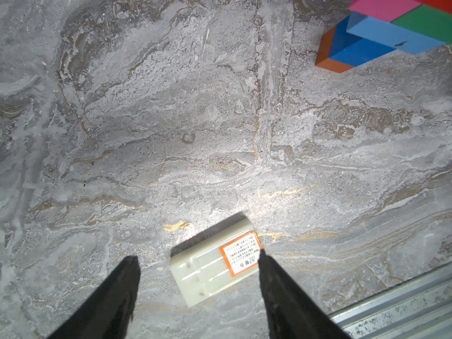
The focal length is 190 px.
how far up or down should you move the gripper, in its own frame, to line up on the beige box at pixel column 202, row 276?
Down 10.2 cm
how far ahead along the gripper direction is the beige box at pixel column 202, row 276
About 6.3 cm
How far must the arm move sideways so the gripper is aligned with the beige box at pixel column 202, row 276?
Right 0.3 cm
